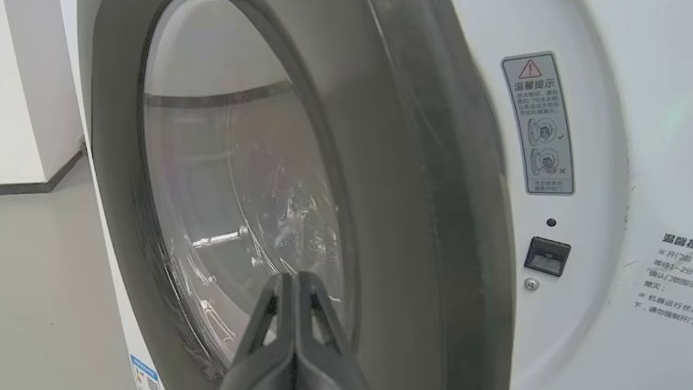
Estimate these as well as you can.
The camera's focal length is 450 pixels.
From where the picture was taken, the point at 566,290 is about 28.9 cm away.
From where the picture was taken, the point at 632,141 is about 24.1 cm away.
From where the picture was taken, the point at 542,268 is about 29.4 cm away.
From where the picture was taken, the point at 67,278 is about 97.5 cm away.
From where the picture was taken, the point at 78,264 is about 103.0 cm away.
